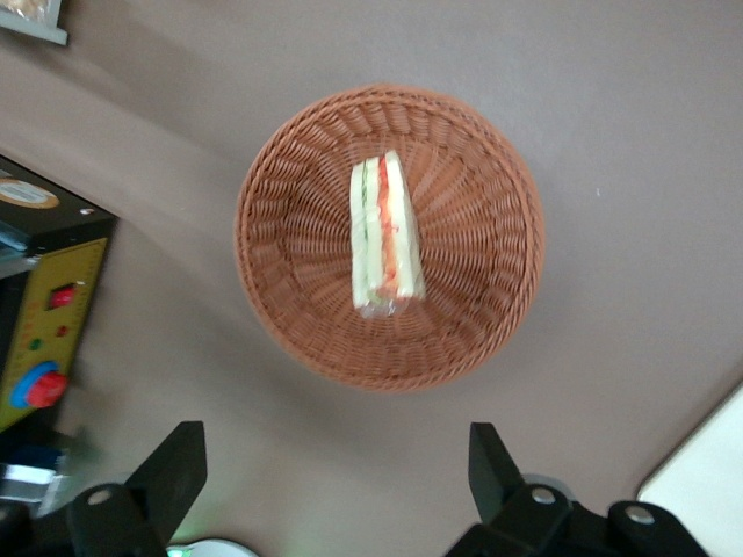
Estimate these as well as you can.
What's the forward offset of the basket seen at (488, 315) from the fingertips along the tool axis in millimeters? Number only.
283
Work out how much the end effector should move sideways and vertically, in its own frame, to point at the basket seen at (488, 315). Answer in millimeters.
right by 127 and down by 25
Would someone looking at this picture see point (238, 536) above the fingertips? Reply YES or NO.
NO
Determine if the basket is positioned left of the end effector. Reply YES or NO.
NO
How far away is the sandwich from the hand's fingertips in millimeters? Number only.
234
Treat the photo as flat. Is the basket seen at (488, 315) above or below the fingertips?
above
